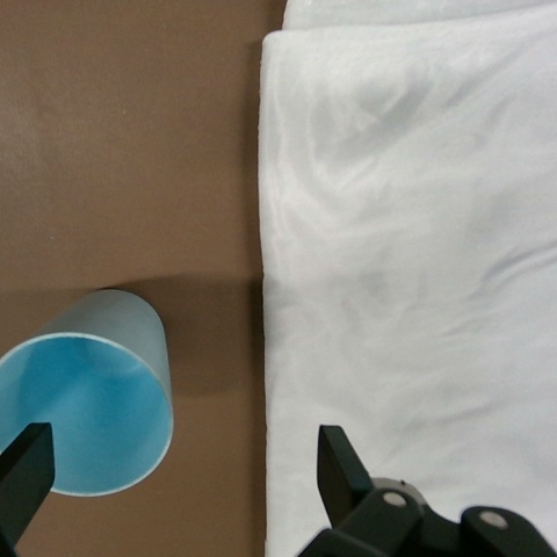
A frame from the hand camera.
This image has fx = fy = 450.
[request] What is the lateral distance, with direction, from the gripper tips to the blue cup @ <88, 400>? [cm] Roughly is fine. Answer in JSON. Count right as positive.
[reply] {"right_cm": -6}
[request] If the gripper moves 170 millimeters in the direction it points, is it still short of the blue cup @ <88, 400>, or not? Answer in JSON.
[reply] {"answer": false}
